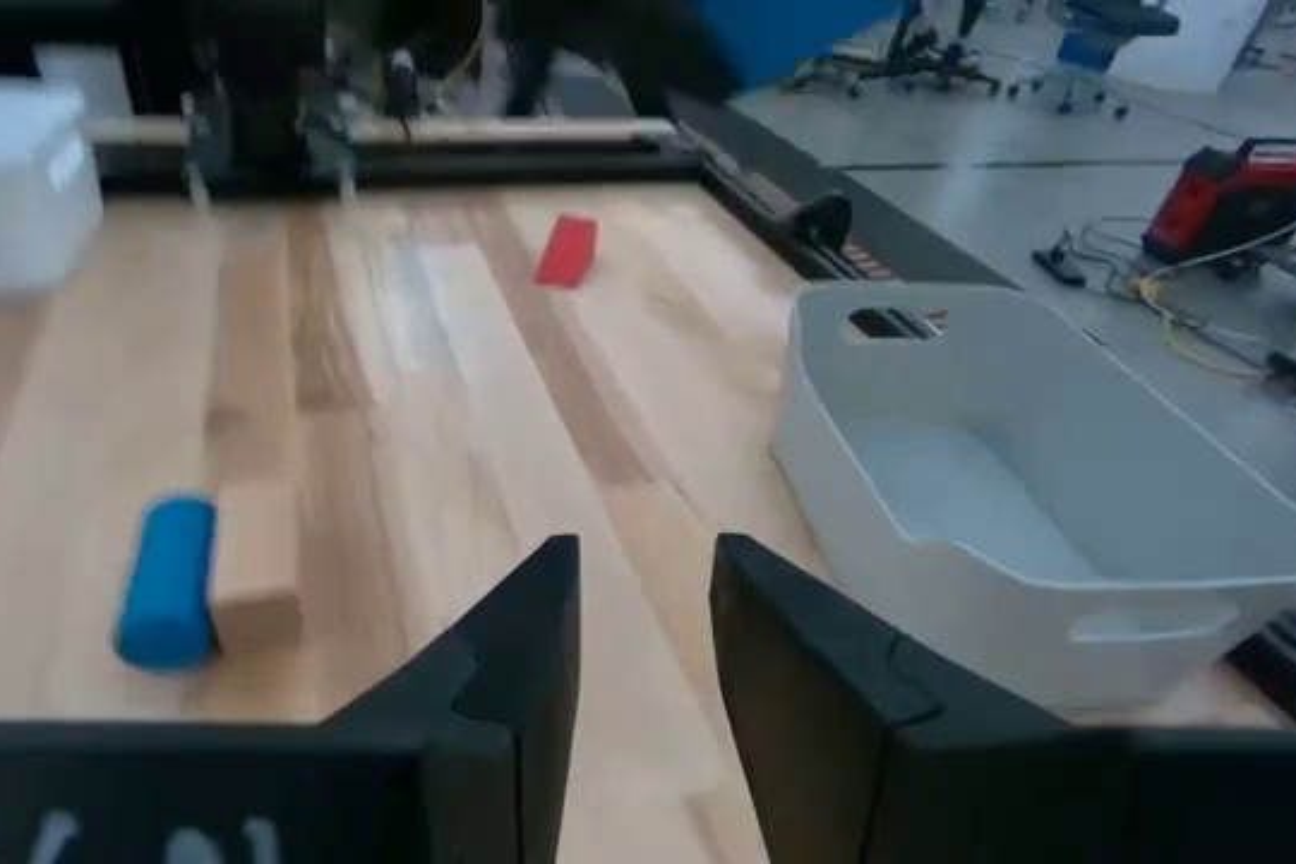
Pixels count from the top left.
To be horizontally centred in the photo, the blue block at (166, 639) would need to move right.
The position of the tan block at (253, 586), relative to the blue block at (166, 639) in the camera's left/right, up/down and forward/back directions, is 0.027 m to the right, 0.017 m up and 0.007 m forward.
